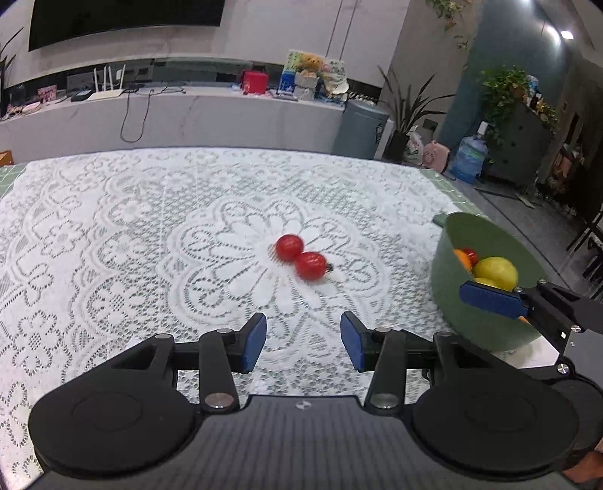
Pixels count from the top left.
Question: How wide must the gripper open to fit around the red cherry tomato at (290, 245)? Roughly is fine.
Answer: 3cm.

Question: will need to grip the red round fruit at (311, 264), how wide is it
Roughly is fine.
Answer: 3cm.

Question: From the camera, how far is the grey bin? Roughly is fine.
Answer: 144cm.

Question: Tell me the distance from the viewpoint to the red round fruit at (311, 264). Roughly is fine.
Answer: 28cm.

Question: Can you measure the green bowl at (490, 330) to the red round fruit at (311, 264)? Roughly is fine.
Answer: 20cm.

